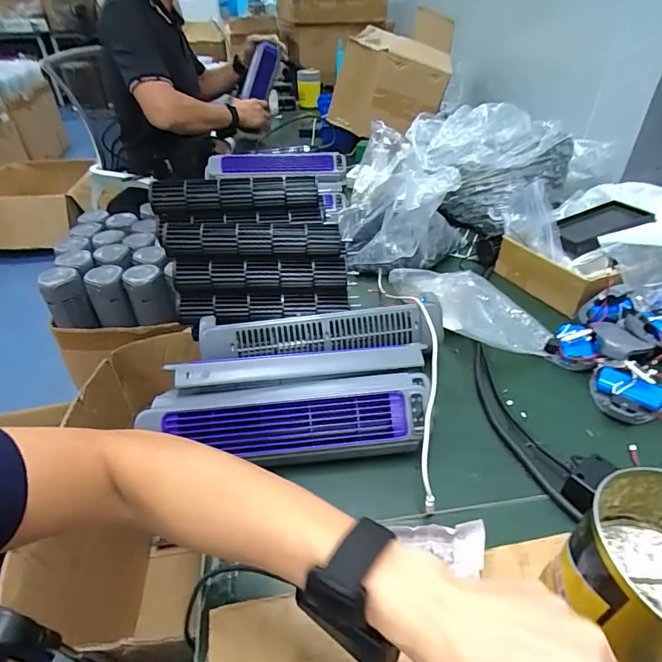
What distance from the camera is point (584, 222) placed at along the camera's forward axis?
2.359ft

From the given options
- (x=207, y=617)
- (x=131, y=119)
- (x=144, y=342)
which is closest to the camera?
(x=207, y=617)

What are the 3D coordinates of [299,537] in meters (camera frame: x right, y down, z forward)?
(-0.018, 0.117, 0.250)

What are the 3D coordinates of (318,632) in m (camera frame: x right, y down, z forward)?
(-0.010, 0.235, 0.344)

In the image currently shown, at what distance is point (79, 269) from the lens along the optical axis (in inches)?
36.92

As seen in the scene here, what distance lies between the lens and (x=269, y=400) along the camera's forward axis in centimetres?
45.3

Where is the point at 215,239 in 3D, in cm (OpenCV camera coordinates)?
(-14.4, -11.4, 55.1)

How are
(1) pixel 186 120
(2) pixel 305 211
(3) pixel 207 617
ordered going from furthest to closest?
1. (1) pixel 186 120
2. (2) pixel 305 211
3. (3) pixel 207 617

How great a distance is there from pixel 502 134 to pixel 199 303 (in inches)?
25.00

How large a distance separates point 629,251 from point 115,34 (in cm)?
125.8

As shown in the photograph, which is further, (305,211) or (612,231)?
(612,231)

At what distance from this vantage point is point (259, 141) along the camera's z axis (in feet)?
4.001

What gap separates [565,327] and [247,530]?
1.658 ft

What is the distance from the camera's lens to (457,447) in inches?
19.12

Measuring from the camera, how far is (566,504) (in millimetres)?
420

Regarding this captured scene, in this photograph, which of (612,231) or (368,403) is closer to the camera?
(368,403)

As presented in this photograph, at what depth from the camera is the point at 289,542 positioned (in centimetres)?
25.0

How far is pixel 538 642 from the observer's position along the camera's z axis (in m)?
0.213

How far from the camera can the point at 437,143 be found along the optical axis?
2.406 feet

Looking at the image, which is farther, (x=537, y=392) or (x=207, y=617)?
(x=537, y=392)

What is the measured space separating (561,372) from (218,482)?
48.2 centimetres

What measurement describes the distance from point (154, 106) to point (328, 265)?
775mm

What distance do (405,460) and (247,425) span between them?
0.168 metres
